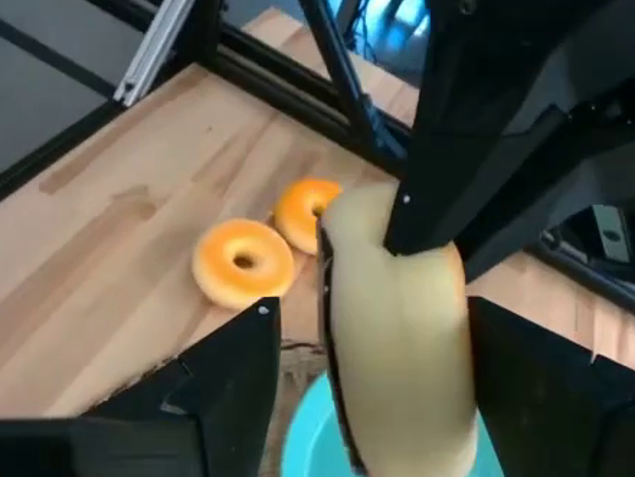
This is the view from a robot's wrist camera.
- the spot at x=244, y=179 observed depth (millimeters): 484
- the spot at x=331, y=117 observed depth (millimeters): 552
- the spot at x=362, y=97 observed depth (millimeters): 477
- the spot at x=193, y=300 observed depth (millimeters): 393
- the spot at x=146, y=280 observed depth (millimeters): 391
- the spot at x=589, y=330 observed depth (millimeters): 502
- depth of the spot at x=611, y=72 (millimeters): 108
